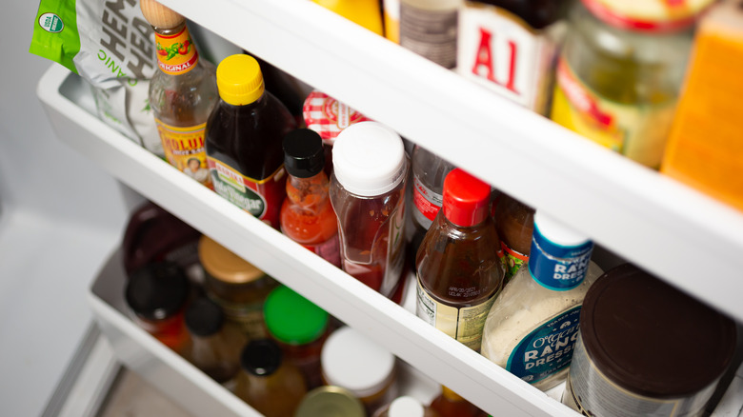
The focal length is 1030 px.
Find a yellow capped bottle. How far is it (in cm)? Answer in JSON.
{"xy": [249, 140], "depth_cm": 87.3}
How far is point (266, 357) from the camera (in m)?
1.079
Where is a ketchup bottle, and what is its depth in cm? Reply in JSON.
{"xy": [371, 204], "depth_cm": 85.1}
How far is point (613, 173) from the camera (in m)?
0.608
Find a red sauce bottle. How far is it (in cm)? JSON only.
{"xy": [460, 262], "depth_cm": 82.1}
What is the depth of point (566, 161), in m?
0.618
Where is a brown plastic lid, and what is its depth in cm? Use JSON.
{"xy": [652, 334], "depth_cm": 75.7}
